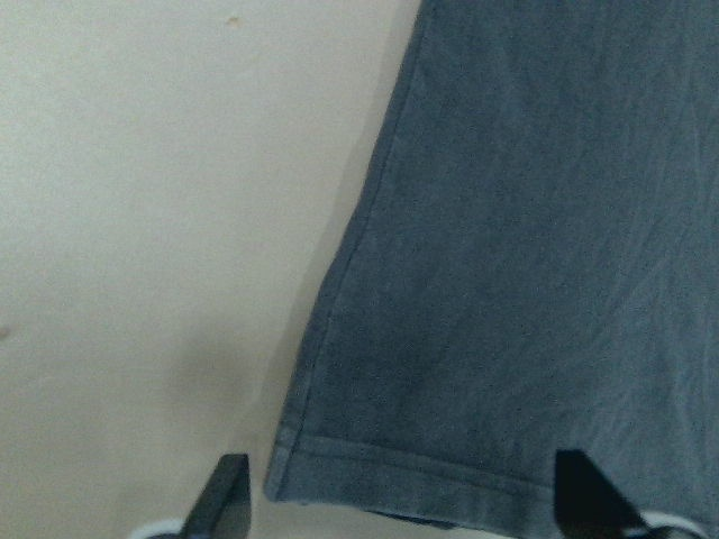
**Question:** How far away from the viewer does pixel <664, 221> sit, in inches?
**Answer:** 10.8 in

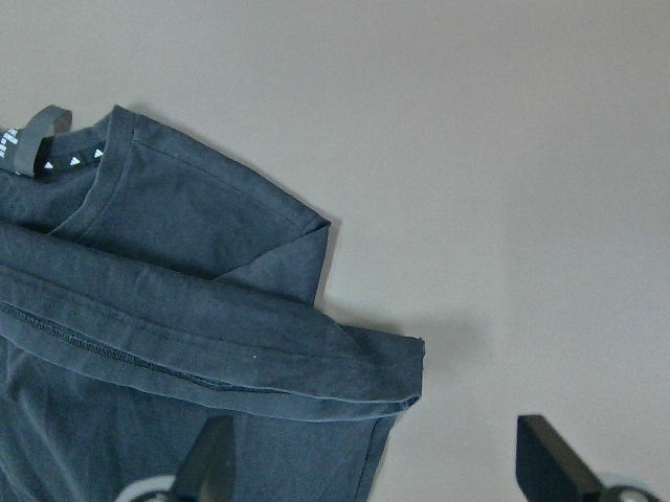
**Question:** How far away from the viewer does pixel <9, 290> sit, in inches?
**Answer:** 12.6 in

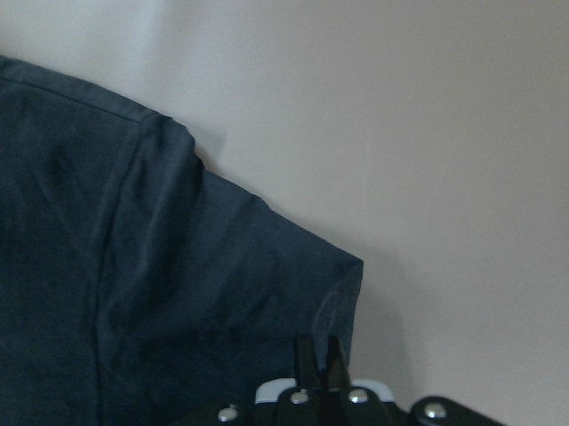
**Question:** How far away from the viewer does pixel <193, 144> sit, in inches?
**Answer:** 10.0 in

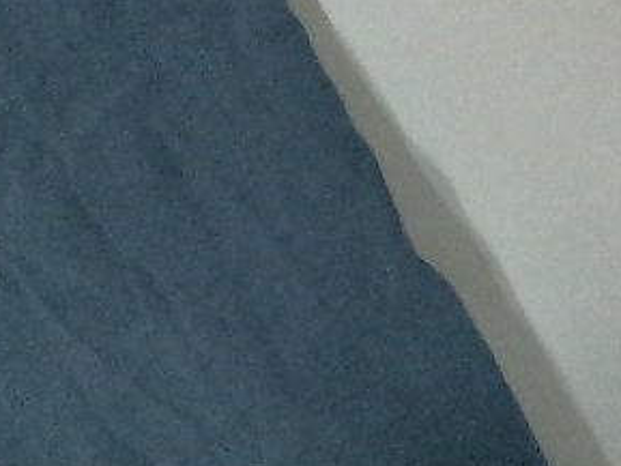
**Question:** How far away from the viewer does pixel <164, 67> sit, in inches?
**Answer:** 9.3 in

